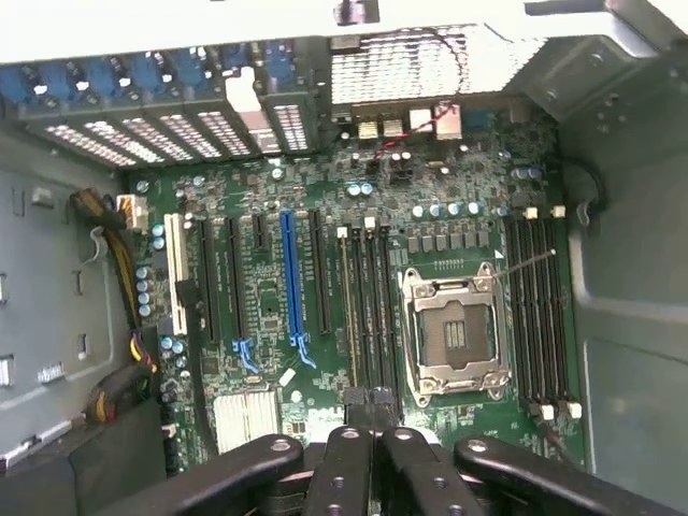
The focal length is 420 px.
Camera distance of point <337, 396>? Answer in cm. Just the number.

31.0

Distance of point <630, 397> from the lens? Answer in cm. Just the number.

26.4

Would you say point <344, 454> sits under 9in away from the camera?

Yes

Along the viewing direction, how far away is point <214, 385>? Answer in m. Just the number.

0.311

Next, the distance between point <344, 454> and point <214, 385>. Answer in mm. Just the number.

239

